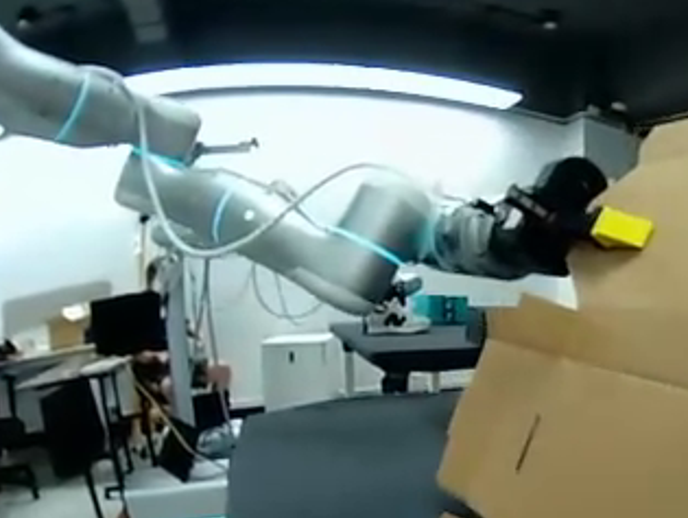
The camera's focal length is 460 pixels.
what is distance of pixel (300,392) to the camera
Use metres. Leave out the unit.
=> 2.845
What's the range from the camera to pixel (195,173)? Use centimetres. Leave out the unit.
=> 58.5
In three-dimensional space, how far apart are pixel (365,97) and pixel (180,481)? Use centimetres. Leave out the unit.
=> 290.9
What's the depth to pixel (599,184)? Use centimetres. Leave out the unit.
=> 37.4
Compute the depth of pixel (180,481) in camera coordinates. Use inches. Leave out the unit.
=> 59.3
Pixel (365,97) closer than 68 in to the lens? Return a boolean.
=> false
